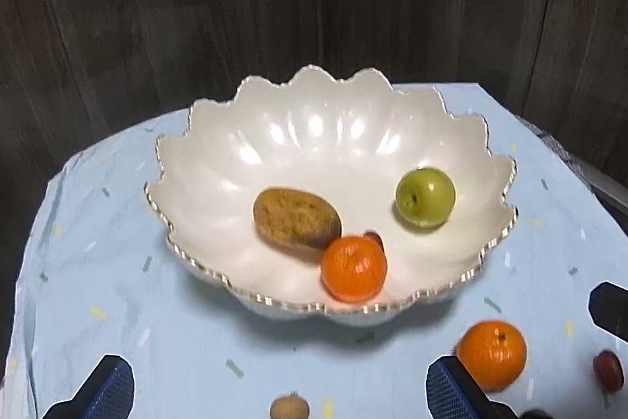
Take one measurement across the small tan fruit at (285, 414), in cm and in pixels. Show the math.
True size: about 2.4 cm
Opposite edges: (270, 418), (310, 408)
Size in the image = sqrt((310 - 270)^2 + (418 - 408)^2) = 41 px
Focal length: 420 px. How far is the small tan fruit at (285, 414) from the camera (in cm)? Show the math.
Distance from the camera = focal length * true size / size in the image = 420 * 2.4 / 41 = 24.6 cm
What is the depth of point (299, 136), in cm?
39.8
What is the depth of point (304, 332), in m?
0.279
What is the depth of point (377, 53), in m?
0.620
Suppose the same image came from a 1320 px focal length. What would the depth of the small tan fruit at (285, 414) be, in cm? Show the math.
Distance from the camera = focal length * true size / size in the image = 1320 * 2.4 / 41 = 77.3 cm
